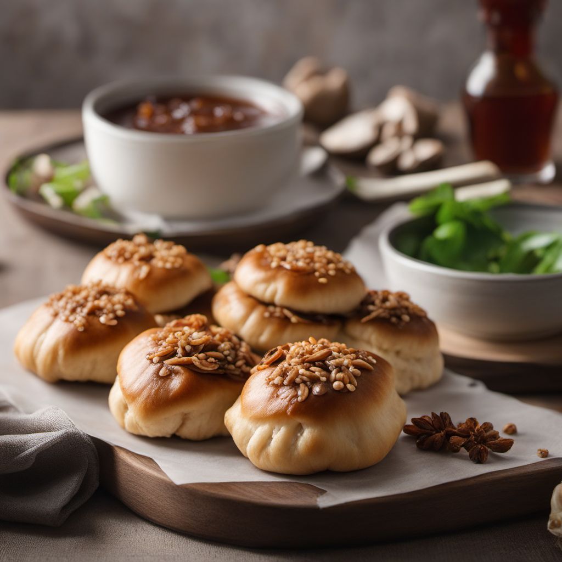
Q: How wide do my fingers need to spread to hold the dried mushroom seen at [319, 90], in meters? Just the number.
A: 0.049
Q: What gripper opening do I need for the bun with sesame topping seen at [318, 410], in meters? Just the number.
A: 0.069
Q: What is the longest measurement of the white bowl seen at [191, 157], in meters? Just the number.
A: 0.116
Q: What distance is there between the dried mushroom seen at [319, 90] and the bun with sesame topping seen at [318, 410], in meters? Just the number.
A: 0.410
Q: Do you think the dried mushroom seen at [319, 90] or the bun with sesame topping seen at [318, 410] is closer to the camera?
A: bun with sesame topping
